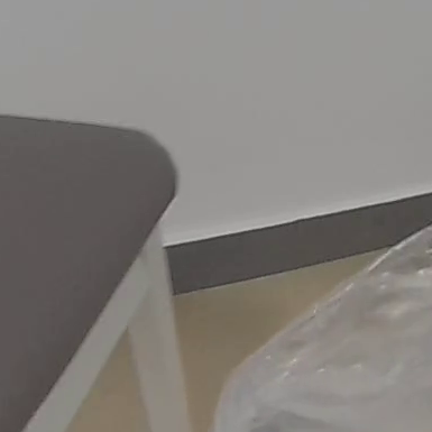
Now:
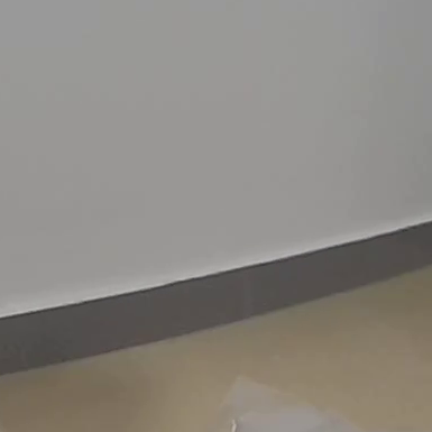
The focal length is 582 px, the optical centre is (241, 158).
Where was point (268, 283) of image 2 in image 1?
[391, 220]
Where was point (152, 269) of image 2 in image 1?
[285, 207]
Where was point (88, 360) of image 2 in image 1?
[220, 291]
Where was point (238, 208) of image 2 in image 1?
[370, 150]
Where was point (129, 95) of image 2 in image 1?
[275, 43]
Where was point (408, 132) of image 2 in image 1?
out of view
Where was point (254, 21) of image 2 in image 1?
out of view
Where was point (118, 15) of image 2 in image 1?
out of view
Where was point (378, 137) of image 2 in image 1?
out of view
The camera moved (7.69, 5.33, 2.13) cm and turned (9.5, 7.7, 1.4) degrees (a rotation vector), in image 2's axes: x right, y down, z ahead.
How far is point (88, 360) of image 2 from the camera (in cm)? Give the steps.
Match in image 1: (220, 291)
Lens distortion: too large to triangulate
Estimated depth ~ 76.4 cm
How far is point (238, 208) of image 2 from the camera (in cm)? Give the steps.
Match in image 1: (370, 150)
Lens distortion: small
Without the rotation = (370, 150) rotated by (-9.5, -7.7, -1.4) degrees = (292, 244)
Parallax in x = 292 - 238 = 54 px
Pixels from centre = 292 - 241 = 51 px
Depth = (focal length * move right - pixels from centre * move ahead) / parallax = (582 * 7.69 - 51 * 2.13) / 54 = (4475.58 - 108.63) / 54 = 4366.95 / 54 = 80.9 cm
